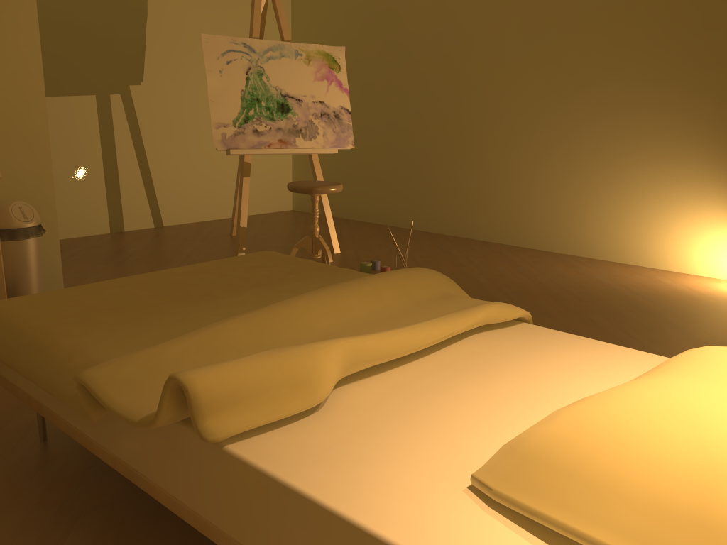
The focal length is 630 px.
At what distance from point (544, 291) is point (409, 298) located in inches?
78.1

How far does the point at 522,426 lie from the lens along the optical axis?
47.9 inches

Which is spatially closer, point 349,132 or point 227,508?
point 227,508

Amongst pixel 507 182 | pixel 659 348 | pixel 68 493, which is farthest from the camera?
pixel 507 182

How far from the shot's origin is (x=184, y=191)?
5.56m

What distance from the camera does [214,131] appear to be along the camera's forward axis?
3.95 m

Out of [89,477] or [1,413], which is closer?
[89,477]

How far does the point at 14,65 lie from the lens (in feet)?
10.2

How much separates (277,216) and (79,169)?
187 cm

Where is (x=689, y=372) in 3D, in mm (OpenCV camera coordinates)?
(567, 175, 1094)

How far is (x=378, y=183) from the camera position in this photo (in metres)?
5.75

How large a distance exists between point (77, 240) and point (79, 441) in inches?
144

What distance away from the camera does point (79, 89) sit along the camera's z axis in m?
4.72

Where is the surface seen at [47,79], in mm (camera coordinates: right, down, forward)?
(-2276, -1390, 4541)

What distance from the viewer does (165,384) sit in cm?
110

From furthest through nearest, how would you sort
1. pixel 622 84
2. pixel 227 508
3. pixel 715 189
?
pixel 622 84, pixel 715 189, pixel 227 508

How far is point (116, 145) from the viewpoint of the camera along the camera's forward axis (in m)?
5.01

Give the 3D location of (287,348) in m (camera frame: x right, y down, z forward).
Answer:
(-0.15, 0.15, 1.24)

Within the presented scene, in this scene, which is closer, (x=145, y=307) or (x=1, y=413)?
(x=145, y=307)

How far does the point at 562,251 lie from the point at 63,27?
4003mm

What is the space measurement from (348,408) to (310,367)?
0.42ft

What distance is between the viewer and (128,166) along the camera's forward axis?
5123 mm

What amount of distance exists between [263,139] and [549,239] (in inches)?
88.4
